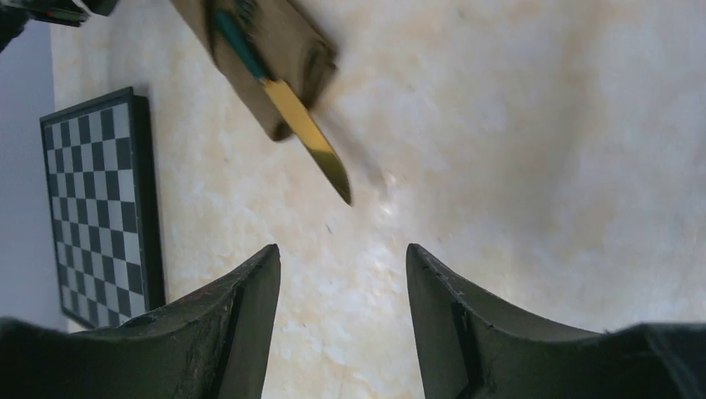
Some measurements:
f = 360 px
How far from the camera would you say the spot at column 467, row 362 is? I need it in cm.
7.3 cm
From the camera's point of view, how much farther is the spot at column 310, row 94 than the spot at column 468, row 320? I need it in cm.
17.3 cm
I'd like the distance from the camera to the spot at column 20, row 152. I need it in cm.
58.1 cm
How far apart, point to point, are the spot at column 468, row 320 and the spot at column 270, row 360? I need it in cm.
28.2 cm
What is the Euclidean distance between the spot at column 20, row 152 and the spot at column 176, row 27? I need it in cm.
44.1 cm
